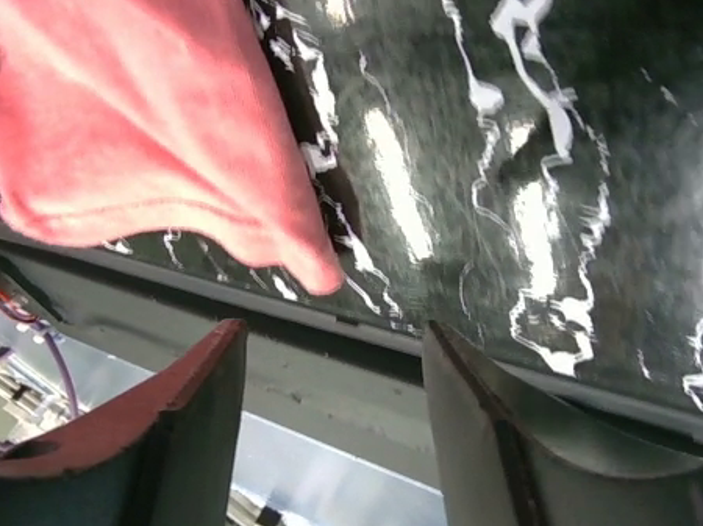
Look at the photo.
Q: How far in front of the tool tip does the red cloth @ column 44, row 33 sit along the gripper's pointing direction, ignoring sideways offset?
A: ~5.5 cm
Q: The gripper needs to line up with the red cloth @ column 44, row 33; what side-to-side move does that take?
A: left 7.0 cm
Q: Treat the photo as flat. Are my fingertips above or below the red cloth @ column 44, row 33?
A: below
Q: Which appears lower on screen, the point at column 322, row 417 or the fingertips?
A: the point at column 322, row 417
